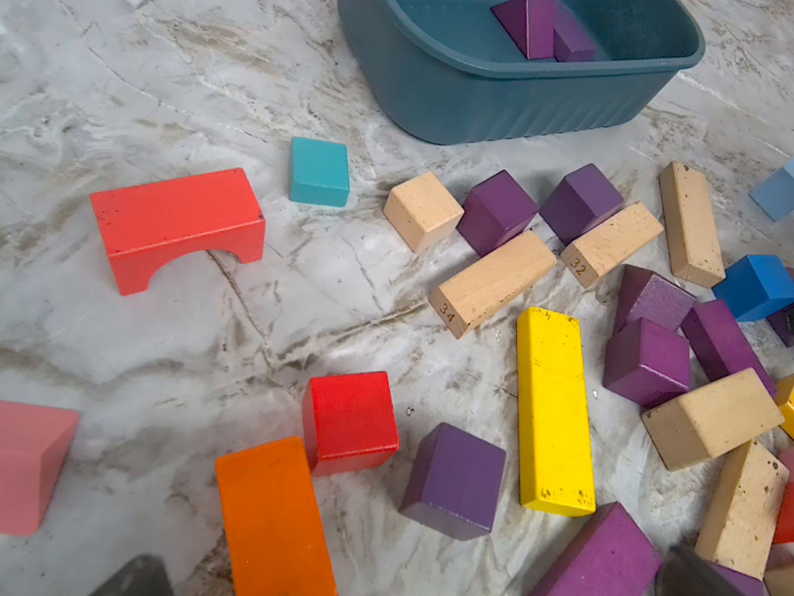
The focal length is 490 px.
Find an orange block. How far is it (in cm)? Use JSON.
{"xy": [281, 565], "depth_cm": 15.1}
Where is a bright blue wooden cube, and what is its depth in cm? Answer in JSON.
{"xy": [319, 159], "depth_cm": 24.3}
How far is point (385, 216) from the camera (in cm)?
25.9
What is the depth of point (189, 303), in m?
0.20
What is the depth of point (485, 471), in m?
0.19
